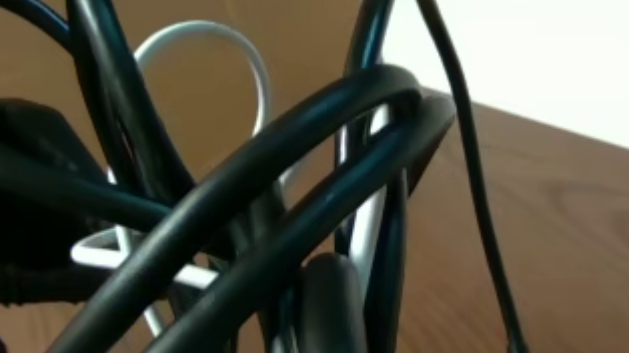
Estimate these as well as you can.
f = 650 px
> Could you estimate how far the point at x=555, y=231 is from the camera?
About 58.4 cm
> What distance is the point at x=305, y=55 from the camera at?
About 106.9 cm
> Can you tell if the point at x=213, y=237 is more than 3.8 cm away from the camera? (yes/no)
Yes
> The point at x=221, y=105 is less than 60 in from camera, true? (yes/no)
Yes
